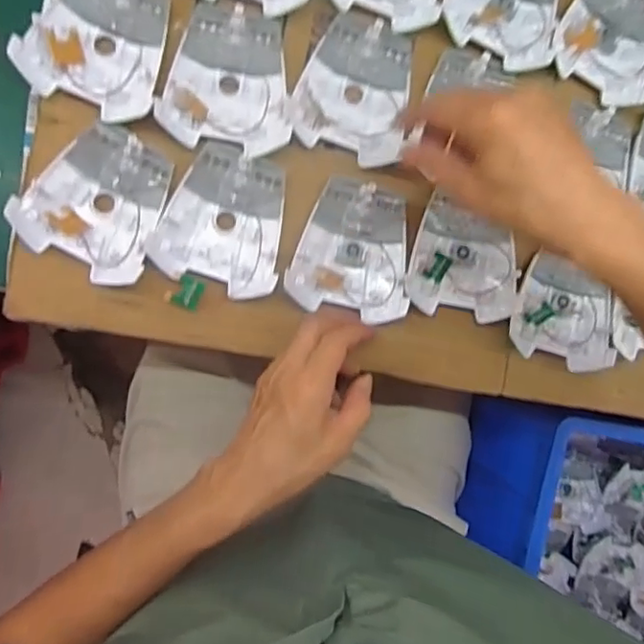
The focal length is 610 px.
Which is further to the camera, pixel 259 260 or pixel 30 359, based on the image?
pixel 30 359

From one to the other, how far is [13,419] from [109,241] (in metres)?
0.81

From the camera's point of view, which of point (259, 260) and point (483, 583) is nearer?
point (483, 583)

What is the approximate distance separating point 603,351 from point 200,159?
37.8cm

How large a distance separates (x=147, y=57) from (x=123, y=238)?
0.458ft

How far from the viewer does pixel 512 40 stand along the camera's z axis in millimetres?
508

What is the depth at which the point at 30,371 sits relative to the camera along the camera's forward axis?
1.15 metres

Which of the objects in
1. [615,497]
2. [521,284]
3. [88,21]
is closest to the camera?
[88,21]

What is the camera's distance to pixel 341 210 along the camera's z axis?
50.4 cm

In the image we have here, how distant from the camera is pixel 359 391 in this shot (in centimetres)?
44.8

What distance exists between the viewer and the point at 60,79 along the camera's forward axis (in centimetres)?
45.1

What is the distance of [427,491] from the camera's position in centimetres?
67.6

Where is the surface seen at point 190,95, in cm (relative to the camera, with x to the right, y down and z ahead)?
(-10.2, -17.5, 46.8)

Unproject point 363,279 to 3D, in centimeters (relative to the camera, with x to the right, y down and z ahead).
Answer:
(3.5, -3.6, 51.1)

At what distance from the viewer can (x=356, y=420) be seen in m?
0.43

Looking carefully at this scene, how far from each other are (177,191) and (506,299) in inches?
11.24

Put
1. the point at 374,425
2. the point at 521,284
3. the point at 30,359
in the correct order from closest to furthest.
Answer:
the point at 521,284 < the point at 374,425 < the point at 30,359

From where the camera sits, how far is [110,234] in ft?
1.55

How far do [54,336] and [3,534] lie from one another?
371 millimetres

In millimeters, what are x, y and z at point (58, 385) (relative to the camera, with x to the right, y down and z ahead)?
(-504, 122, 1162)

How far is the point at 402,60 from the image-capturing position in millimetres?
505

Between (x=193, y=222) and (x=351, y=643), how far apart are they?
0.32m

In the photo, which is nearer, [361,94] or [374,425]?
[361,94]
